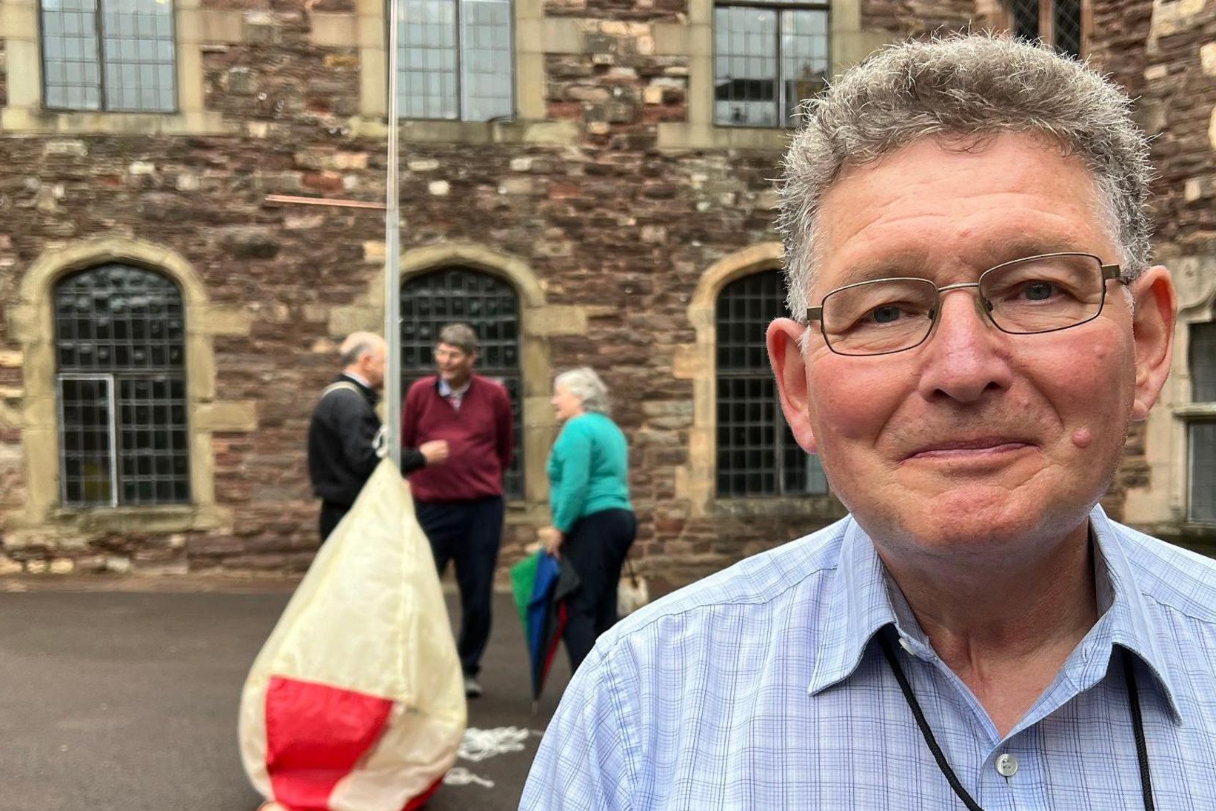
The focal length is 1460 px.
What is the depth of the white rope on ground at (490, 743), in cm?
656.6
